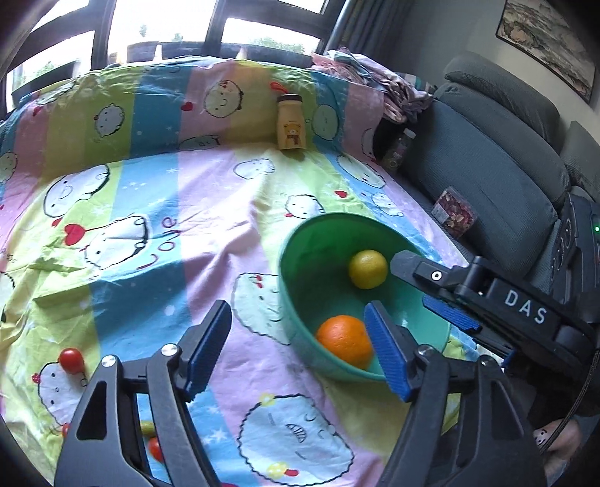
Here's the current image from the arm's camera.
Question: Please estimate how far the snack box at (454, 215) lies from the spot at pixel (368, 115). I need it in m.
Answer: Roughly 0.389 meters

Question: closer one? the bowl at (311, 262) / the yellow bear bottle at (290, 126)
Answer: The bowl

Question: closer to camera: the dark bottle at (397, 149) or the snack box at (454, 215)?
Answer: The snack box

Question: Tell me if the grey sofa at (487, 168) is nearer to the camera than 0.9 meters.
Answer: Yes

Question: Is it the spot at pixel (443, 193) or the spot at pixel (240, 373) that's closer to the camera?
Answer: The spot at pixel (240, 373)

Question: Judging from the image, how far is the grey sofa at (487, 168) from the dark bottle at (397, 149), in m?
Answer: Roughly 0.314 meters

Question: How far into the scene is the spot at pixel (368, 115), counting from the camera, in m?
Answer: Roughly 0.599 meters

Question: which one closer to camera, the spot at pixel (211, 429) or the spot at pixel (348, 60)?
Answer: The spot at pixel (211, 429)

